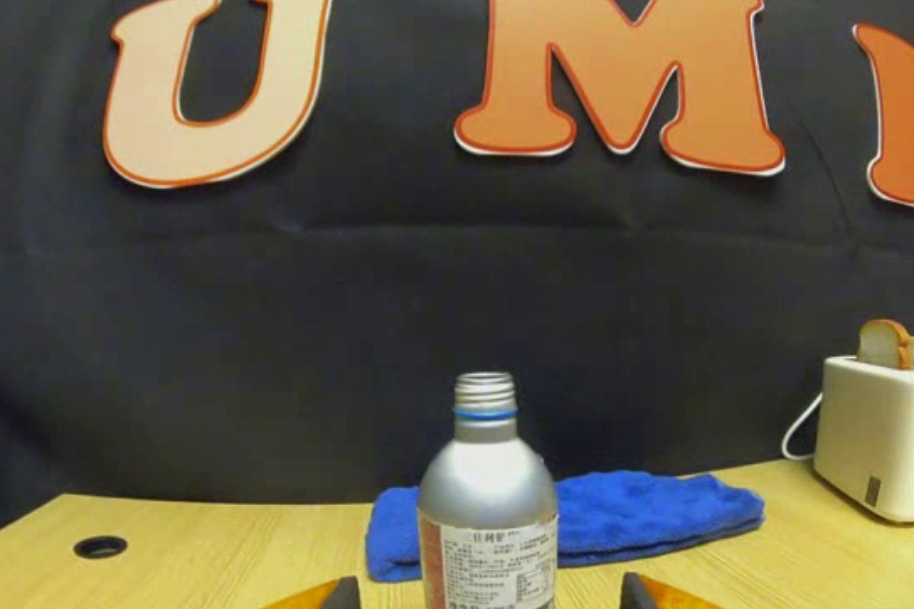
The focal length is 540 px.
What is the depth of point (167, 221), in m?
0.462
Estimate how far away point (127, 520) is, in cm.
43.8
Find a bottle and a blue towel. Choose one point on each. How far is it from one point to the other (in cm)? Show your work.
Bottle: pixel (485, 505), depth ≈ 19.3 cm
Blue towel: pixel (635, 513), depth ≈ 42.4 cm
Offset across the image ≈ 15.6 cm
Depth offset = 42.4 - 19.3 = 23.1 cm
Distance = √(offset across the image² + depth offset²) = √(15.6² + 23.1²) = 27.9 cm
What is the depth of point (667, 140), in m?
0.474
